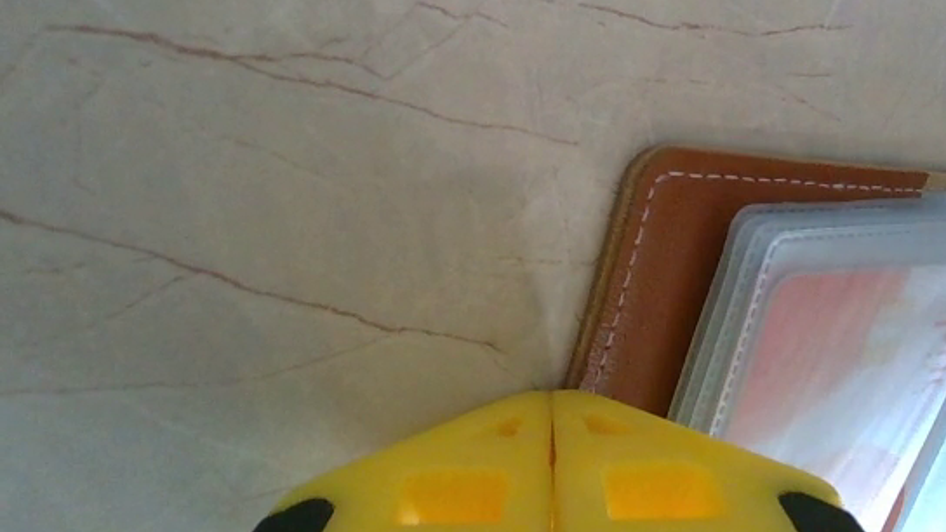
For the jaws to reach the brown wallet located at [682, 197], they need to travel two centimetres right, three centimetres up and one centimetre forward.
